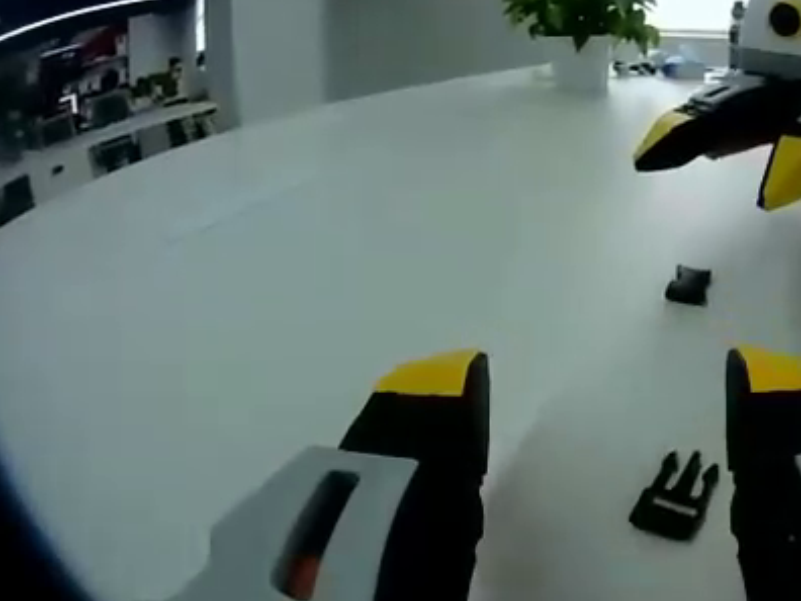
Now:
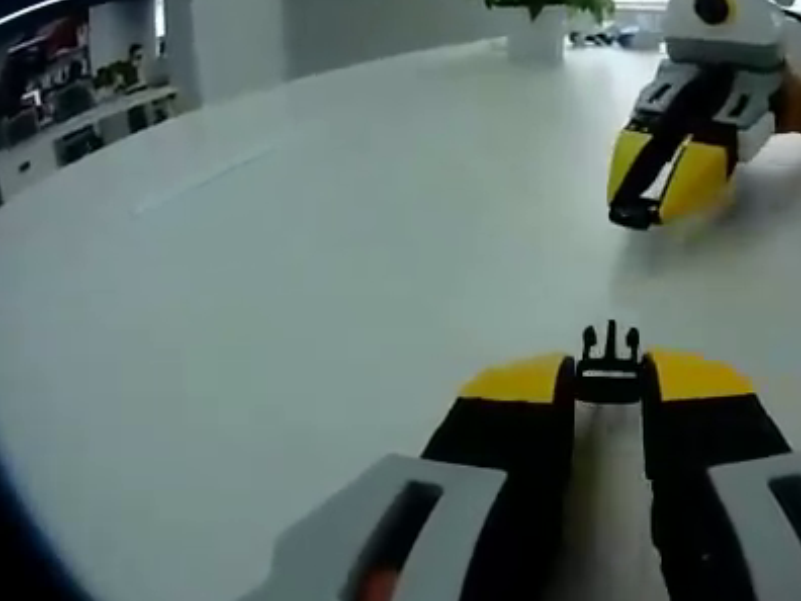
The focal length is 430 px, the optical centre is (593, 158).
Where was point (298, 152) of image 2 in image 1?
[339, 185]
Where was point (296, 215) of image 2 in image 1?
[338, 256]
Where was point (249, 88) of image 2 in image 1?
[290, 107]
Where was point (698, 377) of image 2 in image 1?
on the gripper
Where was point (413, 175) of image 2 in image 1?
[460, 217]
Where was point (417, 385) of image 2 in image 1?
hidden
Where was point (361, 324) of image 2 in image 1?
hidden
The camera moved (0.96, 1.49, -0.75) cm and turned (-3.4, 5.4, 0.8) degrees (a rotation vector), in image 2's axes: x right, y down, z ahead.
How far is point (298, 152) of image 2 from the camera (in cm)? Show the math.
In image 1: (339, 185)
Lens distortion: too large to triangulate
Depth: about 35.9 cm
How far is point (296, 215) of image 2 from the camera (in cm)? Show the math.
In image 1: (338, 256)
Lens distortion: too large to triangulate
Depth: about 24.3 cm
